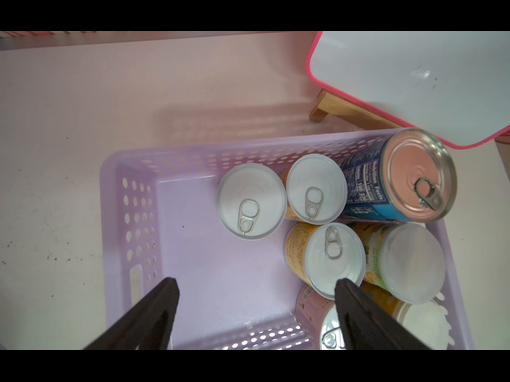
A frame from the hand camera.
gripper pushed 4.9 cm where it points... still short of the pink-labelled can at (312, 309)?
yes
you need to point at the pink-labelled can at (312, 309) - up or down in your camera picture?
Down in the wrist-cam view.
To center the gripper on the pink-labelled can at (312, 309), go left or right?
That's right.
